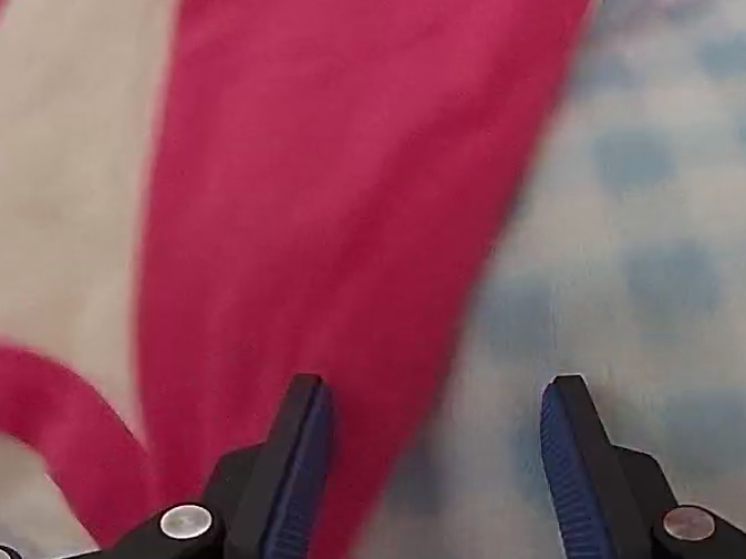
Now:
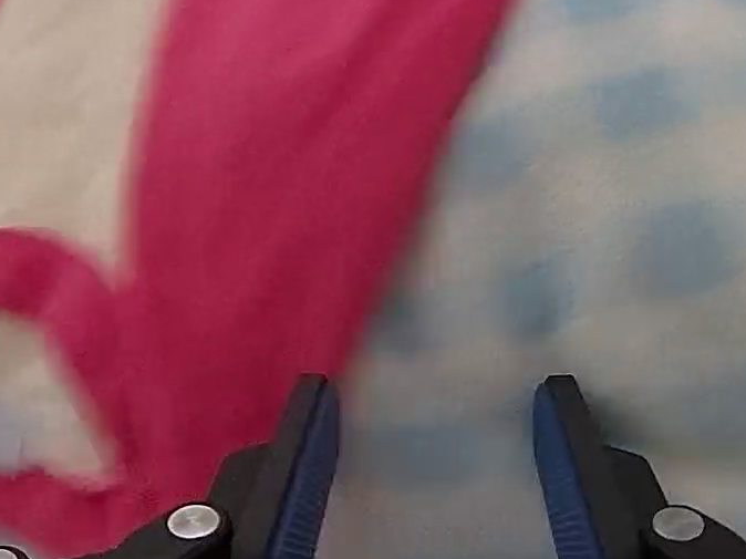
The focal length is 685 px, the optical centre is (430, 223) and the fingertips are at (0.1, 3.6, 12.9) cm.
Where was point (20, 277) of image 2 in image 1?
[15, 399]
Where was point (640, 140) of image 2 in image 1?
[660, 312]
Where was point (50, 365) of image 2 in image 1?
[52, 496]
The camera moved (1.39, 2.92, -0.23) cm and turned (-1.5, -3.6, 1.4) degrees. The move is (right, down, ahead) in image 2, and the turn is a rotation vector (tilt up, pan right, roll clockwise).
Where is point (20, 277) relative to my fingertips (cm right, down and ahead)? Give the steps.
Match in image 1: (15, 399)
Lens distortion: too large to triangulate
Depth ≈ 17.2 cm
Right of the camera ≈ -11.9 cm
Down from the camera ≈ 1.5 cm
Offset = (right, down, depth) − fingertips = (-11.9, 1.5, 17.2) − (0.1, 3.6, 12.9) = (-12.0, -2.1, 4.3) cm
Between the fingers? no
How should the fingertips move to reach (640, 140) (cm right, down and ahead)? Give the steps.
Match in image 1: (660, 312)
Lens distortion: small
Without the rotation = (660, 312) rotated by (1.5, 3.6, -1.4) degrees = (710, 289)
Disparity in y = 289 − 140 = 149 px
Pixels from centre = 289 − 223 = 66 px
Depth = (focal length × move down − pixels from centre × move ahead) / disparity = (685 × 2.92 − 66 × (-0.23)) / 149 = (2000.2 − (-15.18)) / 149 = 2015.38 / 149 = 13.5 cm
Right of the camera = (x − centre x) × depth / focal length = (640 − 430) × 13.5 / 685 = 4.1 cm
Down from the camera = (y − centre y) × depth / focal length = (140 − 223) × 13.5 / 685 = -1.6 cm
Offset = (right, down, depth) − fingertips = (4.1, -1.6, 13.5) − (0.1, 3.6, 12.9) = (4.0, -5.2, 0.6) cm
Between the fingers? no
